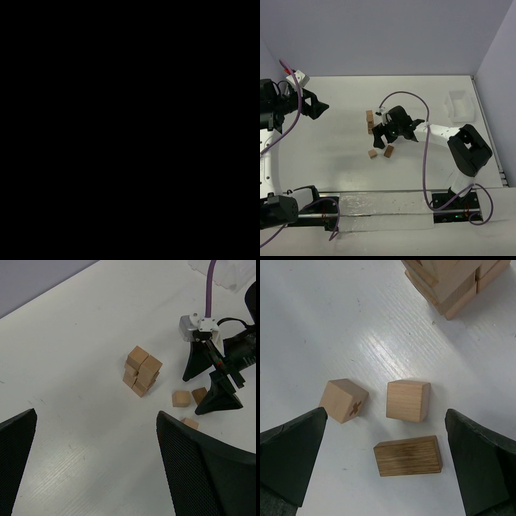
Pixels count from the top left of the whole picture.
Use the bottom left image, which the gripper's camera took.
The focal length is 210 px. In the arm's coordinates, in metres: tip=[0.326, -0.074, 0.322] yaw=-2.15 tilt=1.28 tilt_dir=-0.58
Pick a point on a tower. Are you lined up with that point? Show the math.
Tower: pixel (142, 372)
Going straight down, the gripper lands at: (100, 455)
Gap right in the image ≈ 0.080 m
Gap up in the image ≈ 0.144 m
Image right, in the arm's axes = (cos(yaw), sin(yaw)) = (cos(-2.15), sin(-2.15)) = (-0.547, -0.837)
Image up, in the arm's axes = (-sin(yaw), cos(yaw)) = (0.837, -0.547)
Move = gap right × image right + gap up × image up = 0.080 × (-0.547, -0.837) + 0.144 × (0.837, -0.547) = (0.077, -0.146) m
New position = tip + move = (0.326, -0.074) + (0.077, -0.146) = (0.403, -0.220) m
Length of the move = √(0.077² + (-0.146)²) = 0.165 m
Lined up (within 0.02 m)? 0.165 ≥ 0.02, so no
